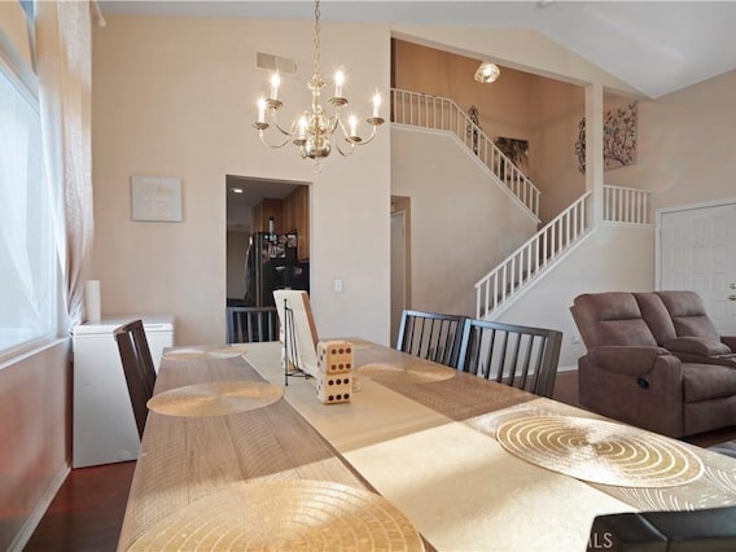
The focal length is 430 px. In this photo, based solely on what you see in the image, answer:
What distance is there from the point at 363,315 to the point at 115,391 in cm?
209

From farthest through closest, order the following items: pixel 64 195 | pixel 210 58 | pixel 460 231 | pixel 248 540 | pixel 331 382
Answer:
pixel 460 231 → pixel 210 58 → pixel 64 195 → pixel 331 382 → pixel 248 540

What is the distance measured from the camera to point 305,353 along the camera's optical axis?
4.99ft

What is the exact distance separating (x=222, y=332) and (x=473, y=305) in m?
3.80

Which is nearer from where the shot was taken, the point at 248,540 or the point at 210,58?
the point at 248,540

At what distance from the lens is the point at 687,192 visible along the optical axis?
19.1 ft

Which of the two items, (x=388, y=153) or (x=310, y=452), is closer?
(x=310, y=452)

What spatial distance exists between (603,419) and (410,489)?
2.18ft

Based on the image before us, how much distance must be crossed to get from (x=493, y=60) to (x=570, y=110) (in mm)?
2949

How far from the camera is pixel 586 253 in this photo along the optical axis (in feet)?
18.9

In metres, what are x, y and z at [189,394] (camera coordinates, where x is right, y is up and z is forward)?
(-0.57, -0.38, 1.40)

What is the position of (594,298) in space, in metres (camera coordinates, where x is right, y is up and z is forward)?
(1.99, -0.20, 3.79)

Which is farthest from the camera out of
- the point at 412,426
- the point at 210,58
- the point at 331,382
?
the point at 210,58

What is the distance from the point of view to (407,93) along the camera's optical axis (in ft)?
20.4

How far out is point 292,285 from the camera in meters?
4.86

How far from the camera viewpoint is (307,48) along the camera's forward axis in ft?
12.9

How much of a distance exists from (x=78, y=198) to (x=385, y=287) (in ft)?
8.30

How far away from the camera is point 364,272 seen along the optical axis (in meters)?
4.12

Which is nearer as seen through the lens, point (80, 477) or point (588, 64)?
point (80, 477)

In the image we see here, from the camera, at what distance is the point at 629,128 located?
6596 mm

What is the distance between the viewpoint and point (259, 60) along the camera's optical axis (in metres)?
3.76

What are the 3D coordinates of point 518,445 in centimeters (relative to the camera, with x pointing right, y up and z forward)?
(34, -38, 97)

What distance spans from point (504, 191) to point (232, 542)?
644 centimetres
